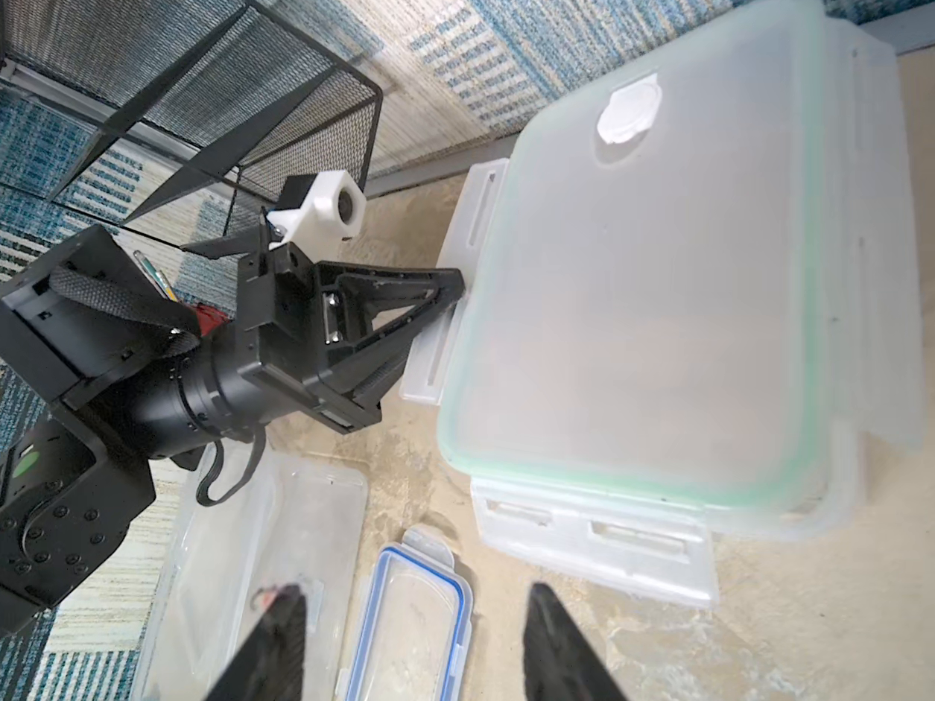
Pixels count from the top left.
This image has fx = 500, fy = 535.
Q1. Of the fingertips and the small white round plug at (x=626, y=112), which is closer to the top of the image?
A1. the small white round plug at (x=626, y=112)

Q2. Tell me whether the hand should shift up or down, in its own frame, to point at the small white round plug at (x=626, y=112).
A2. up

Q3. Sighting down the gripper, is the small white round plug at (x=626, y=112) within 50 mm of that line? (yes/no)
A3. no

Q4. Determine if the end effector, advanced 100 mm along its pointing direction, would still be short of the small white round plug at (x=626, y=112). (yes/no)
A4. yes

